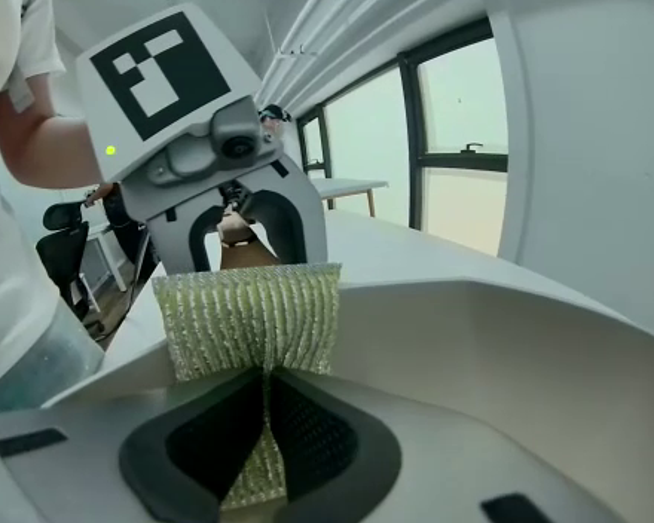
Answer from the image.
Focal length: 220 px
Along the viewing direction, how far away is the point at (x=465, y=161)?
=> About 1.455 meters
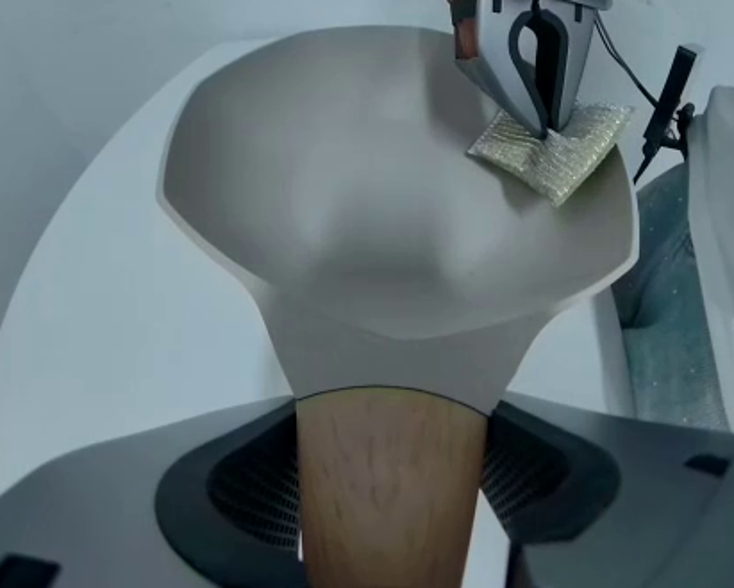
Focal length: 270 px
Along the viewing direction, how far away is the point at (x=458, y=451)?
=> About 0.084 meters
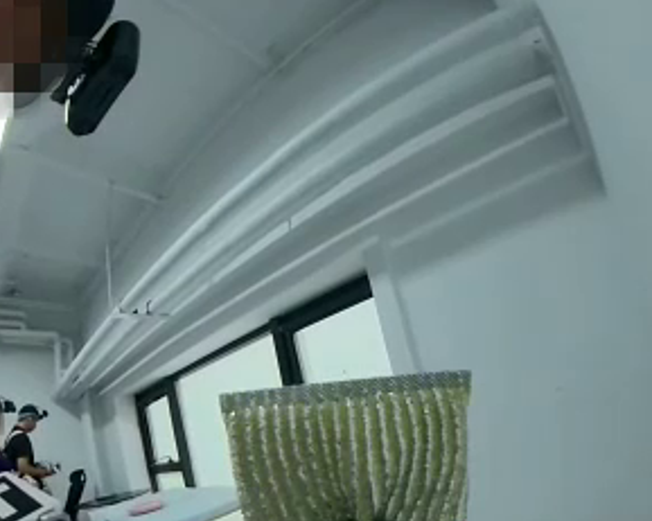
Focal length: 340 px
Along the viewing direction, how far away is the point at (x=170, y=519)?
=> About 1.315 meters
